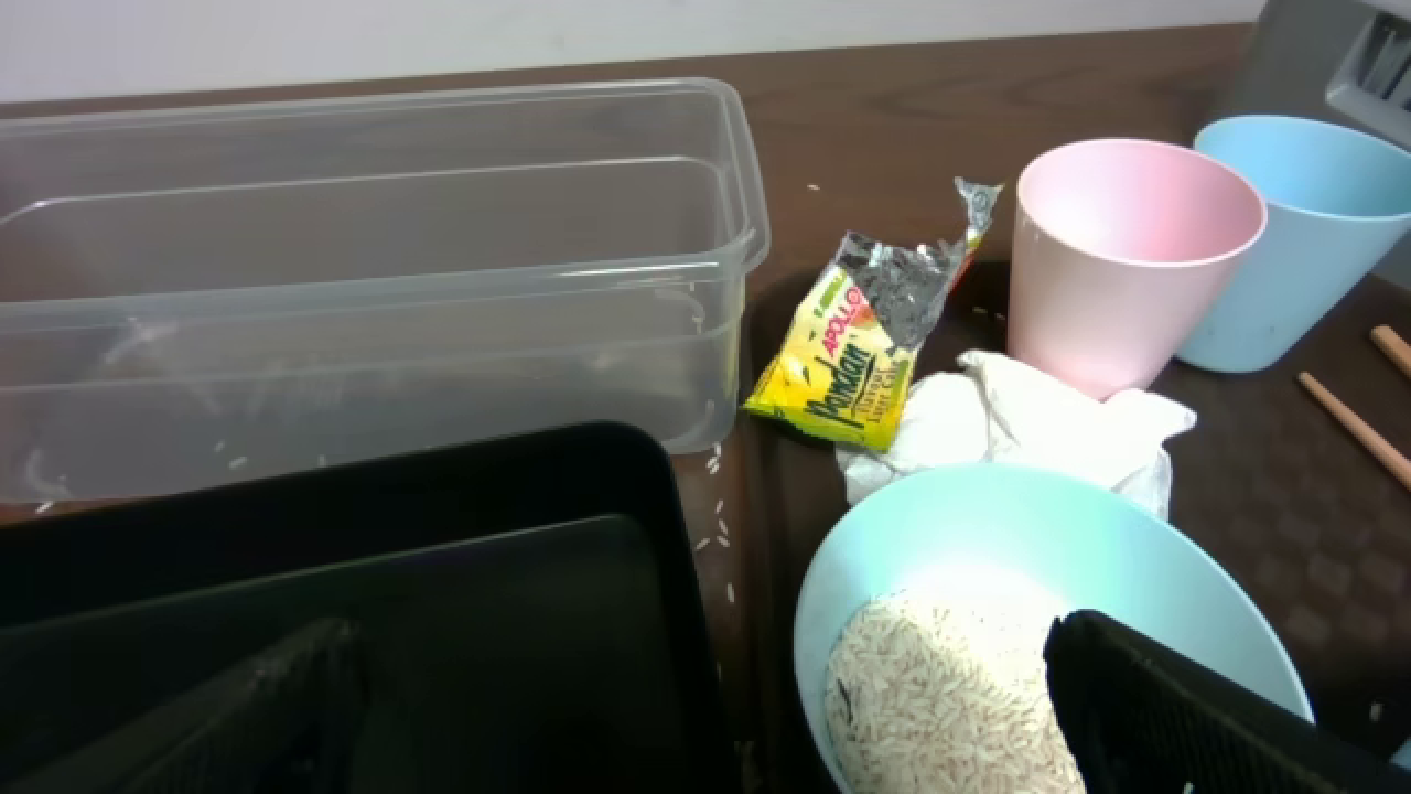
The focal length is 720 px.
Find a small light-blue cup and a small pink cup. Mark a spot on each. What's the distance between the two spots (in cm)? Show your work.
Small light-blue cup: at (1330, 175), depth ~ 28.1 cm
Small pink cup: at (1143, 219), depth ~ 27.5 cm
Offset across the image ~ 8.0 cm
Depth offset = 28.1 - 27.5 = 0.6 cm
Distance = sqrt(offset across the image**2 + depth offset**2) = sqrt(8.0**2 + 0.6**2) = 8.0 cm
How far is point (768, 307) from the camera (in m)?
0.342
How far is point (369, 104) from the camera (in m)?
0.291
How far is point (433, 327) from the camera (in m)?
0.219
